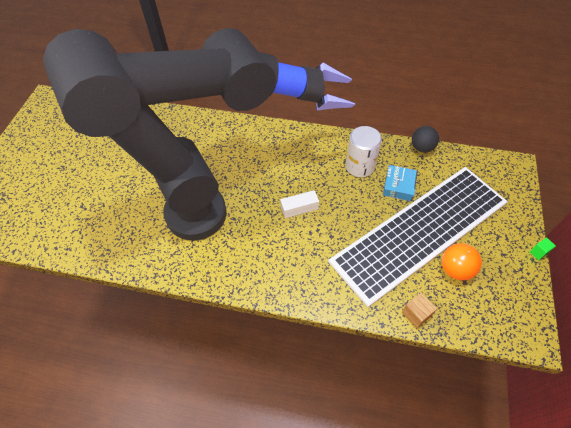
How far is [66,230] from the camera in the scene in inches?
40.25

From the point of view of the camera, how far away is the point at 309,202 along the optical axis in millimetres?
1015

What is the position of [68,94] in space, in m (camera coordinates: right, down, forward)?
(-0.290, -0.159, 0.588)

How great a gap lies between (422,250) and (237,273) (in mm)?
406

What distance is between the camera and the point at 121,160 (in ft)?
3.717

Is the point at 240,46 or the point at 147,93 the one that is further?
the point at 240,46

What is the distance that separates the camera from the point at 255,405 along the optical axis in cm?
149.6

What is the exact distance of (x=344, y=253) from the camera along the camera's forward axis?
0.960 meters

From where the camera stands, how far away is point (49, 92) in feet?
4.186

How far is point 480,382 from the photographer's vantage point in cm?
152.7

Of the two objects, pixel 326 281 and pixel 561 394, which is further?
pixel 561 394

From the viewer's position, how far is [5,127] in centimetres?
221.7

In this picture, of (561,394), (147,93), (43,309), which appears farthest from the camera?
(43,309)

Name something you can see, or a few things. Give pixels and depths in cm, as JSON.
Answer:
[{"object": "keyboard", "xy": [415, 235], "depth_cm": 98.2}, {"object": "box", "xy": [400, 182], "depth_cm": 104.8}, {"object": "block", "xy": [419, 310], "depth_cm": 86.1}, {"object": "ball", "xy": [425, 139], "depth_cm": 108.3}]

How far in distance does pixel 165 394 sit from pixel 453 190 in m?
1.158

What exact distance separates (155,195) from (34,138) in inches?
15.87

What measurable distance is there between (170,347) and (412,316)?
1034 mm

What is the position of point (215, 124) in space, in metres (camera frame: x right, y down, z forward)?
(-0.189, -0.243, 1.198)
